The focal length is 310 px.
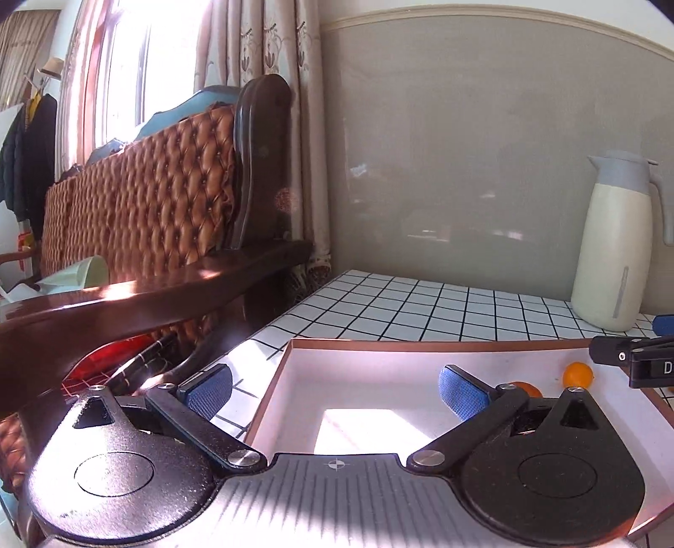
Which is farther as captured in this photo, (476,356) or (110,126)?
(110,126)

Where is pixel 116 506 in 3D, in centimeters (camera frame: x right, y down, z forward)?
(-4.0, 3.9, 3.6)

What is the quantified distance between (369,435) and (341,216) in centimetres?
50.5

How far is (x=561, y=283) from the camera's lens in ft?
1.600

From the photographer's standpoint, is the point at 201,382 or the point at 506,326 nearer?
the point at 201,382

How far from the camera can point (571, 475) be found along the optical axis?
44 mm

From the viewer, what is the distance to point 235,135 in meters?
0.498

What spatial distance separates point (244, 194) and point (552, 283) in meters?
0.590

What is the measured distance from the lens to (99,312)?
0.243 metres

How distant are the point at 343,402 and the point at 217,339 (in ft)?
1.069

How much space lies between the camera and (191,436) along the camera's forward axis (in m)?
0.067

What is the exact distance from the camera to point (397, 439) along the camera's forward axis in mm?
222

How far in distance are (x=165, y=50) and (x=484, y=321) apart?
4.782ft

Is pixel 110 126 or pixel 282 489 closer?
pixel 282 489

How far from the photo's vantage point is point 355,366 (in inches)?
11.09

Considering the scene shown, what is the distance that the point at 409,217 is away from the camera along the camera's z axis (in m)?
0.594

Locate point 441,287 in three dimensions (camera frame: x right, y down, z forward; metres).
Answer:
(0.186, -0.006, 0.542)

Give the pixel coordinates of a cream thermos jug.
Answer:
(615, 244)
